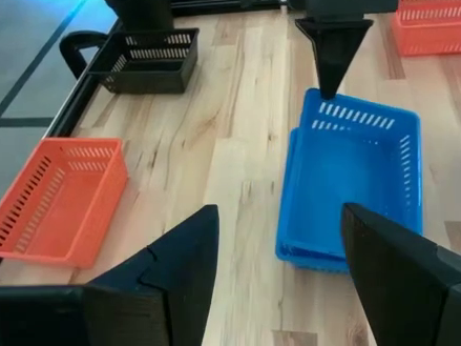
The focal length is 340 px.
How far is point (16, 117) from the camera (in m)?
1.904
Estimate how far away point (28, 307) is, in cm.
3.6
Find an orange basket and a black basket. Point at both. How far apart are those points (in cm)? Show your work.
Orange basket: at (47, 225), depth ≈ 40.6 cm
Black basket: at (145, 60), depth ≈ 59.6 cm
Offset in the image plane ≈ 26.1 cm
Depth offset = 59.6 − 40.6 = 19.0 cm
Total distance = √(offset in the image plane² + depth offset²) = √(26.1² + 19.0²) = 32.3 cm
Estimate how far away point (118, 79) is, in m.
0.519
